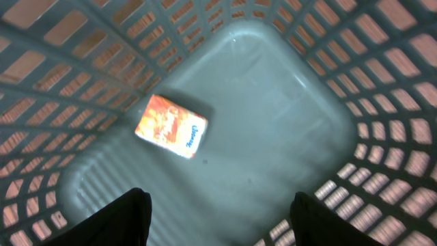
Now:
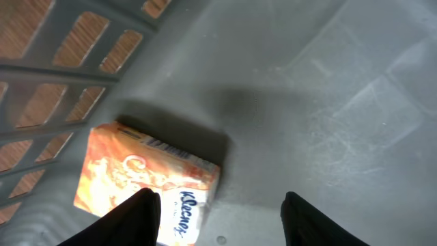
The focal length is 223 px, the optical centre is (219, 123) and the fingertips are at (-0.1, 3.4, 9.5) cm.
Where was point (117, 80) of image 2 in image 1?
[166, 77]
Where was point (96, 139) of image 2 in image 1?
[155, 99]
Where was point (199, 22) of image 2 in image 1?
[205, 58]
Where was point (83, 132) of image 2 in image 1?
[143, 99]
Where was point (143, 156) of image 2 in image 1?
[177, 107]
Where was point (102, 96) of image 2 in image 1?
[158, 81]
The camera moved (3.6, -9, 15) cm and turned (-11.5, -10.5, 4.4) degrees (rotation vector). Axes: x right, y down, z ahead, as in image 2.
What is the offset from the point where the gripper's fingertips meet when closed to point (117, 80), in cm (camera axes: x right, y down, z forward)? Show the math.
In image 1: (166, 77)
Lens distortion: small
Without the rotation = (166, 77) rotated by (11.5, 10.5, -4.4) degrees = (201, 33)
Shift in x = 201 − 117 = 84 px
Pixels from centre = 201 − 219 = -18 px
Depth = (focal length × move right − pixels from centre × move ahead) ÷ shift = (223 × 3.6 − (-18) × 15) ÷ 84 = (802.8 − (-270)) ÷ 84 = 1072.8 ÷ 84 = 12.8 cm
Right of the camera = (x − centre x) × depth ÷ focal length = (117 − 219) × 12.8 ÷ 223 = -5.9 cm
Down from the camera = (y − centre y) × depth ÷ focal length = (80 − 123) × 12.8 ÷ 223 = -2.5 cm
Offset = (right, down, depth) − fingertips = (-5.9, -2.5, 12.8) − (-0.1, 3.4, 9.5) = (-5.8, -5.9, 3.3) cm
Is that point where the fingertips would close? no
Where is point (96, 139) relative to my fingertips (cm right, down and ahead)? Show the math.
In image 1: (155, 99)
Lens distortion: small
Without the rotation = (155, 99) rotated by (11.5, 10.5, -4.4) degrees = (193, 57)
Shift in x = 193 − 96 = 97 px
Pixels from centre = 193 − 219 = -26 px
Depth = (focal length × move right − pixels from centre × move ahead) ÷ shift = (223 × 3.6 − (-26) × 15) ÷ 97 = (802.8 − (-390)) ÷ 97 = 1192.8 ÷ 97 = 12.3 cm
Right of the camera = (x − centre x) × depth ÷ focal length = (96 − 219) × 12.3 ÷ 223 = -6.8 cm
Down from the camera = (y − centre y) × depth ÷ focal length = (139 − 123) × 12.3 ÷ 223 = 0.9 cm
Offset = (right, down, depth) − fingertips = (-6.8, 0.9, 12.3) − (-0.1, 3.4, 9.5) = (-6.7, -2.5, 2.8) cm
Is that point where the fingertips would close? no
